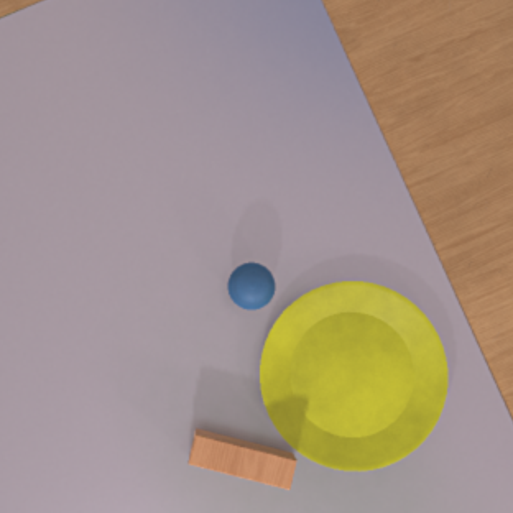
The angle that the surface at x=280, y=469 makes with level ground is 0 deg.
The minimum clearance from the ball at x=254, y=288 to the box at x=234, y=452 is 4.2 inches.
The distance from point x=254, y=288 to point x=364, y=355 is 4.6 inches.
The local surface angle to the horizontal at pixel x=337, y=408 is 0 deg.
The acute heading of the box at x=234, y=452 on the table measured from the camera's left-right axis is 14 deg.
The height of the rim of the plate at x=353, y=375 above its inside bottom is 0.4 inches.
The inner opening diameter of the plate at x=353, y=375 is 6.1 inches.
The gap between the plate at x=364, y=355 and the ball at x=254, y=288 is 0.6 inches.
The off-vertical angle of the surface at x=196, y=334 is 90 deg.
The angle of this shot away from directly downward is 4 deg.
